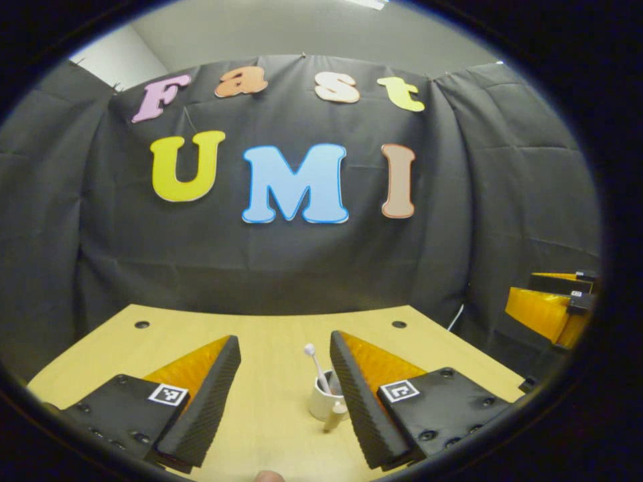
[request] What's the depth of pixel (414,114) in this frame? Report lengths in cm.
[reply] 72.3
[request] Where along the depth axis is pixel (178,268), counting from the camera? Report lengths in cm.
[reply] 62.9
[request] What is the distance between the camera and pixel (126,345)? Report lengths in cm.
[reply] 34.6
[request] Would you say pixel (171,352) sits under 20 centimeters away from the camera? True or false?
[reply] false
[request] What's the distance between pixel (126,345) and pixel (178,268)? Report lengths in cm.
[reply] 37.0
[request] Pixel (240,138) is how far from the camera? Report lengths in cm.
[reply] 61.2
